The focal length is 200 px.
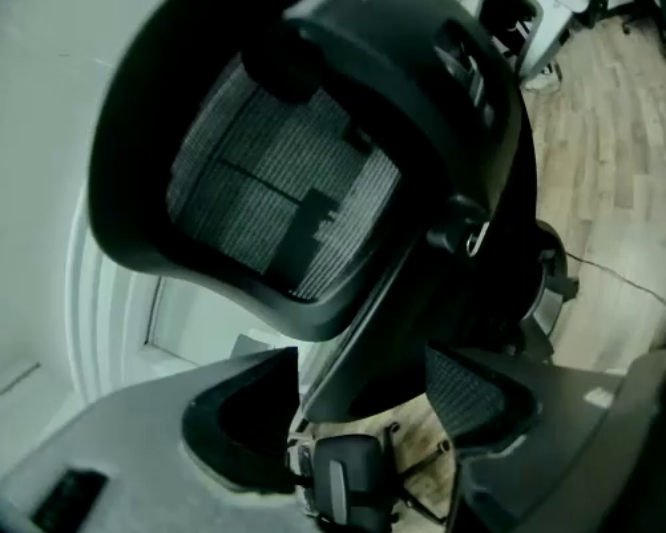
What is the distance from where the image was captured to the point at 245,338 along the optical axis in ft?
3.997

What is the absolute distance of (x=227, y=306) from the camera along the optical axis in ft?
5.042

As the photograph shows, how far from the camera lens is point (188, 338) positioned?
1.507m

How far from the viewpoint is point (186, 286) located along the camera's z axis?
141.4 cm

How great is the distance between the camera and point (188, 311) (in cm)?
146.0

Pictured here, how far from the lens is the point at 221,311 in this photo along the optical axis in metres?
1.531
